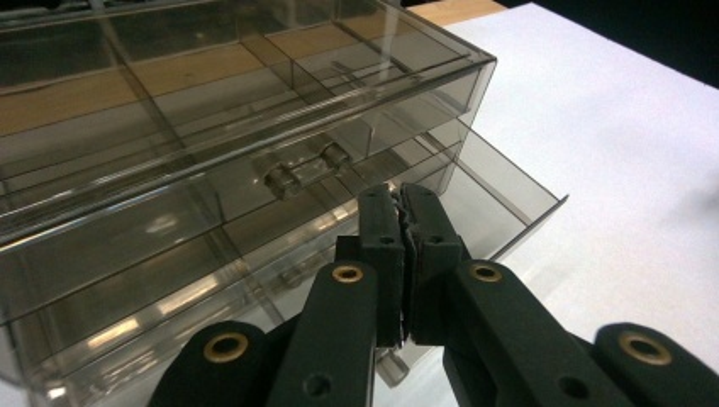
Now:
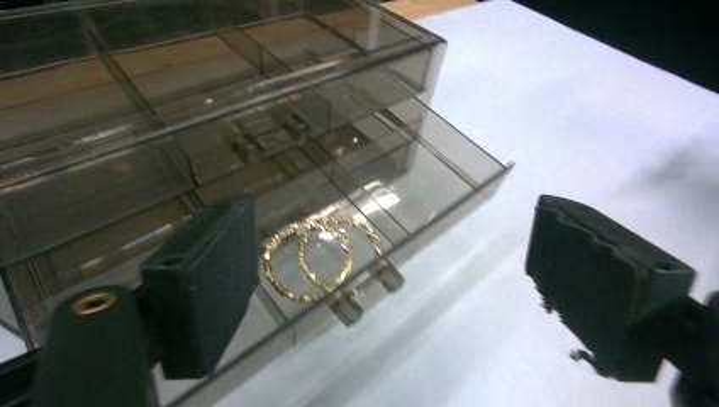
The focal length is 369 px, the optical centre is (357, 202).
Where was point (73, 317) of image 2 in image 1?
on the gripper
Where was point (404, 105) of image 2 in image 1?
[446, 127]
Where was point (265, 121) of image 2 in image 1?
[301, 150]
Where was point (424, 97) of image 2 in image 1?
[466, 117]
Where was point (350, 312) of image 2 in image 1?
[394, 372]
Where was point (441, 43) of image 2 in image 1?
[492, 61]
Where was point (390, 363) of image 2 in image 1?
out of view
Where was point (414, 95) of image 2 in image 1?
[457, 116]
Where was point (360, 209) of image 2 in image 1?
hidden
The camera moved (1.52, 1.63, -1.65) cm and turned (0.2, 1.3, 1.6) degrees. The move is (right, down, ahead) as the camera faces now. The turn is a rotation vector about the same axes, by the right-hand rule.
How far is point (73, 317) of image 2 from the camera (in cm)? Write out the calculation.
Match in image 1: it moves with the camera, so can't triangulate
Depth by eye: about 6.0 cm
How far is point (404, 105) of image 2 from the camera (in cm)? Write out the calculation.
Match in image 1: (446, 127)
Lens distortion: small
Without the rotation = (446, 127) rotated by (-0.2, -1.3, -1.6) degrees = (435, 126)
Shift in x = 435 - 404 = 31 px
Pixels from centre = 435 - 357 = 78 px
Depth = (focal length * move right - pixels from centre * move ahead) / shift = (369 * 1.52 - 78 * (-1.65)) / 31 = (560.88 - (-128.7)) / 31 = 689.58 / 31 = 22.2 cm
